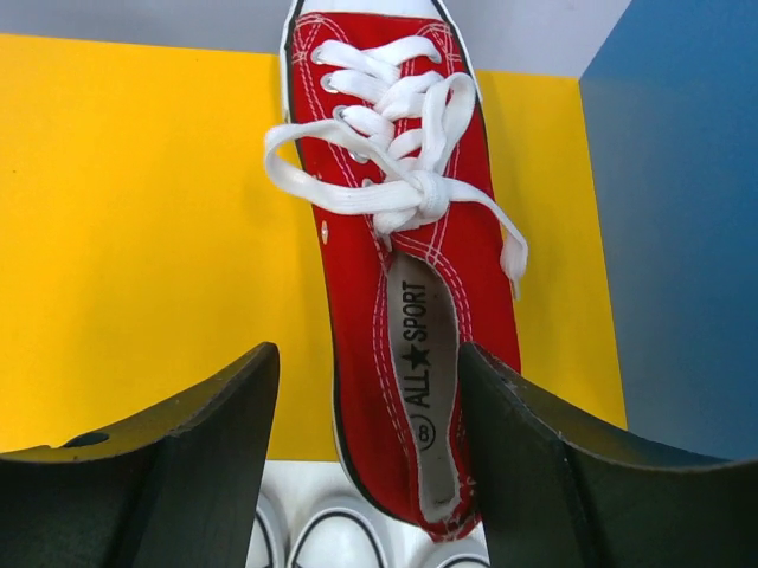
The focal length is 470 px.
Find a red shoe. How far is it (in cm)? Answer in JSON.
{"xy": [383, 109], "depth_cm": 17.9}
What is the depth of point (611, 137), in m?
0.22
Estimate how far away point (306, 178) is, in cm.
15.4
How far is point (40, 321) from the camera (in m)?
0.19
